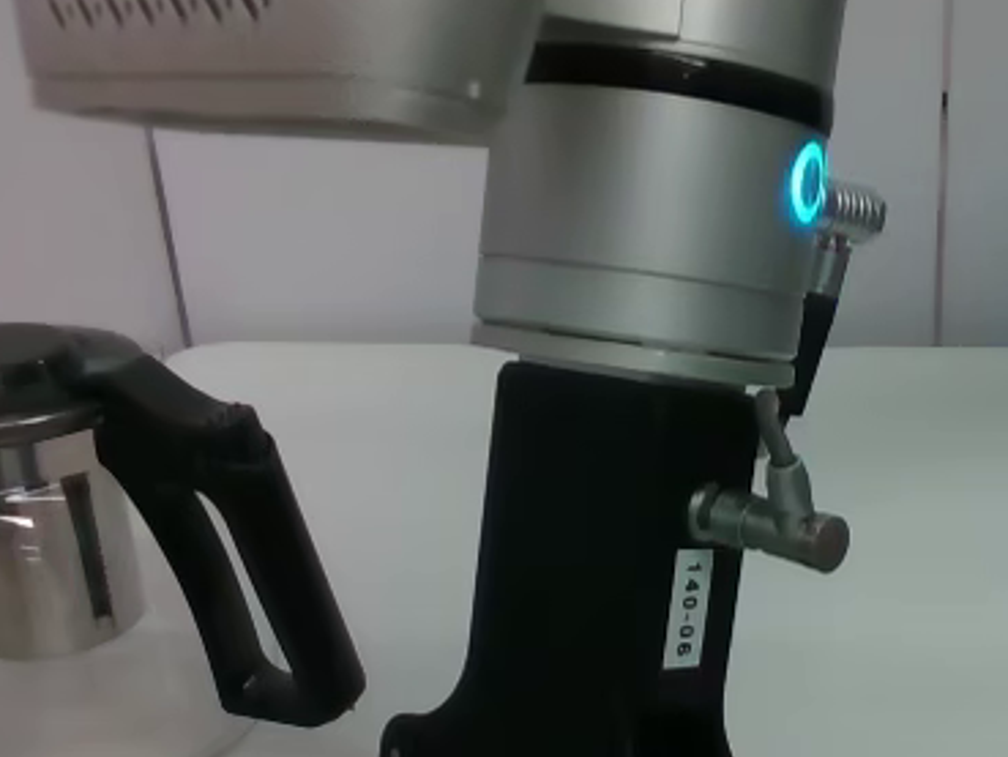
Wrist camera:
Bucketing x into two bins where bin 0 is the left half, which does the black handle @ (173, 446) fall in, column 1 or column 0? column 0
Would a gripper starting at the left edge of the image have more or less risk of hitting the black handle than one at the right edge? more
